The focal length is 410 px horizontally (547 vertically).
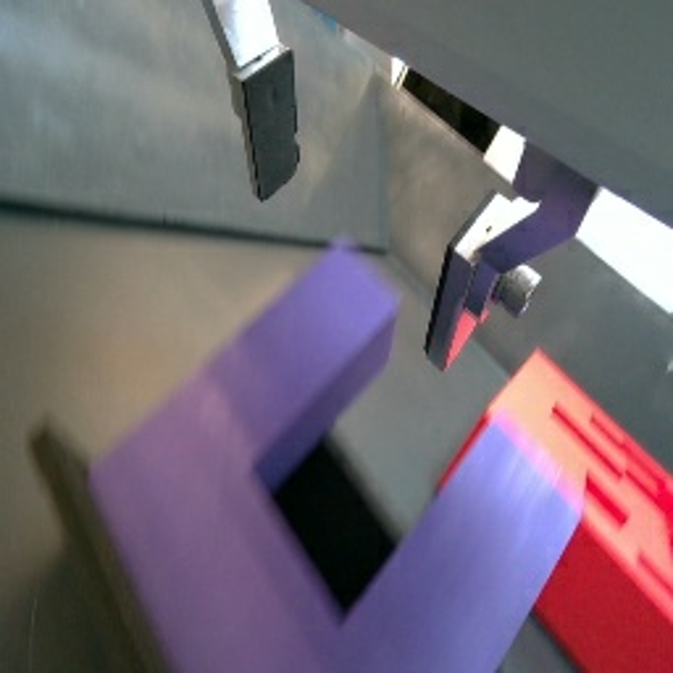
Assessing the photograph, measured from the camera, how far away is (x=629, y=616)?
20.6 cm

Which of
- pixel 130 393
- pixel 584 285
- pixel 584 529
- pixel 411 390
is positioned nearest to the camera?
pixel 130 393

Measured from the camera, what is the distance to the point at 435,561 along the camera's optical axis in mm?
105

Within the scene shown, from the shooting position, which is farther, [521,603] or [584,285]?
[584,285]

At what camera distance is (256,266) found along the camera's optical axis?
0.333m

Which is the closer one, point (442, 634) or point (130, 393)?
point (442, 634)

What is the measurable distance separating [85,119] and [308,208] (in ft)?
0.734

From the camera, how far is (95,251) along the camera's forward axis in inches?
9.22

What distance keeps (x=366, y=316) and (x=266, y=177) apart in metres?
0.061

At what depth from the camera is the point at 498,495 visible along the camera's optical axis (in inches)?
4.42

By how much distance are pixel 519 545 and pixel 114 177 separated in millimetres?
268

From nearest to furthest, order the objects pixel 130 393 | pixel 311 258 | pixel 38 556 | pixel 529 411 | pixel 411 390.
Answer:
pixel 38 556, pixel 130 393, pixel 529 411, pixel 411 390, pixel 311 258

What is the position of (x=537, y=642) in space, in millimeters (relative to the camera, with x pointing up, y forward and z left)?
(-125, 221, -113)

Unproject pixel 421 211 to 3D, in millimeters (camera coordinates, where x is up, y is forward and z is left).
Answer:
(129, 566, -128)

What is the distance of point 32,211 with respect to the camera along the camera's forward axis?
8.94 inches

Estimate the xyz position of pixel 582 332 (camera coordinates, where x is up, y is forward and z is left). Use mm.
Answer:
(3, 478, -298)

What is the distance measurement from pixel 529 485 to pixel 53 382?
17.7 centimetres

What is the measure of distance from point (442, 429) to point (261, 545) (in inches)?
9.56

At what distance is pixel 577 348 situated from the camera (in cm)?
47.9

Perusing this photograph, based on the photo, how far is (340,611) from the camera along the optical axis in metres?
0.149

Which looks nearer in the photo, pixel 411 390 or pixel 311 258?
pixel 411 390

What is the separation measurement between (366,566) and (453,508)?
0.152 feet

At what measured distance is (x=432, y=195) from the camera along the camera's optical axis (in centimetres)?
56.3
